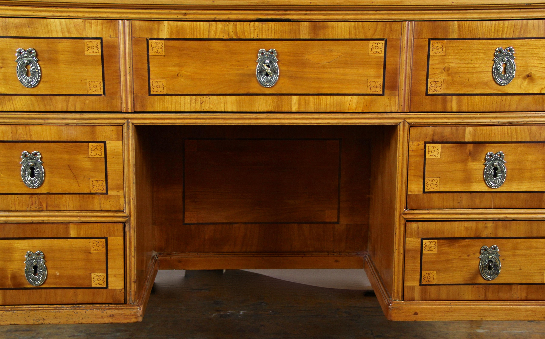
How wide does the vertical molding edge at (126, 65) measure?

2.4 centimeters

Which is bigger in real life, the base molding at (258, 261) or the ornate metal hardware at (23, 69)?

the base molding

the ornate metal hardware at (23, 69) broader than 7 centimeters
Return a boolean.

false

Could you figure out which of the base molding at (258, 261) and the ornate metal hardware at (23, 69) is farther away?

the base molding

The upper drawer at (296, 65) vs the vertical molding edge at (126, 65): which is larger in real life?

the upper drawer

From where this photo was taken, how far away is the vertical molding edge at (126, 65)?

116.6 centimeters

